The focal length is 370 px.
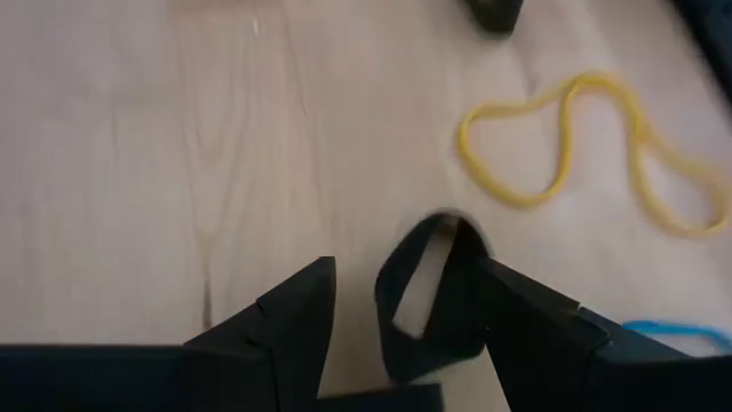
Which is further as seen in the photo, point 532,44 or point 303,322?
point 532,44

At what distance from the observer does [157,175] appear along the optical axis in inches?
5.05

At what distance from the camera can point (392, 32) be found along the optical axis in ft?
0.518

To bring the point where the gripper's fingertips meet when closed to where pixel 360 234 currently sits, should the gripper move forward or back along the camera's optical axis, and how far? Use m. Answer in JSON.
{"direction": "forward", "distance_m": 0.021}

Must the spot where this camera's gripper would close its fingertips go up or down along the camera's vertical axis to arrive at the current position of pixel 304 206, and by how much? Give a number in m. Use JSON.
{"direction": "up", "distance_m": 0.020}

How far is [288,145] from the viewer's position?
13.7 centimetres

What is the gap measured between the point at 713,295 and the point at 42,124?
25.5 cm

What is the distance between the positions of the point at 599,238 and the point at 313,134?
11.7 cm

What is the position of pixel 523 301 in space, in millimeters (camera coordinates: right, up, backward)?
(32, -19, -77)

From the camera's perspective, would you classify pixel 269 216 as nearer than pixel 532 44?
Yes

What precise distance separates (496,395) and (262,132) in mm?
122

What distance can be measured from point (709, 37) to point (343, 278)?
0.210m

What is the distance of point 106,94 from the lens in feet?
0.442

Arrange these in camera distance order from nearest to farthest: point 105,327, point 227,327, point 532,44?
point 227,327
point 105,327
point 532,44

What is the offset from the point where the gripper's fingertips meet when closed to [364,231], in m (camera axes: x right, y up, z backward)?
(-0.012, 0.011, -0.022)

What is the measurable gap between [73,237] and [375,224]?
99 millimetres

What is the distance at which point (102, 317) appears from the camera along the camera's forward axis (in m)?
0.113

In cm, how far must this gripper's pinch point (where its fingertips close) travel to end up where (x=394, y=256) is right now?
1.6

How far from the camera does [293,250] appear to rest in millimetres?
126

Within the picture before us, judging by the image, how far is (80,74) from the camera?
0.136 m

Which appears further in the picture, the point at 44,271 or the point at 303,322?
the point at 44,271

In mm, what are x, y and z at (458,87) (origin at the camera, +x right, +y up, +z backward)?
(37, 51, -154)

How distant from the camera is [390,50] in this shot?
6.10 inches

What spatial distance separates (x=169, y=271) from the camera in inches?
4.71

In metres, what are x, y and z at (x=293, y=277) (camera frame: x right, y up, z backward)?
(-0.018, -0.016, -0.088)

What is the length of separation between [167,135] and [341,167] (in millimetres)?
64

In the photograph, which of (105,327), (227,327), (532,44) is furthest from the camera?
(532,44)
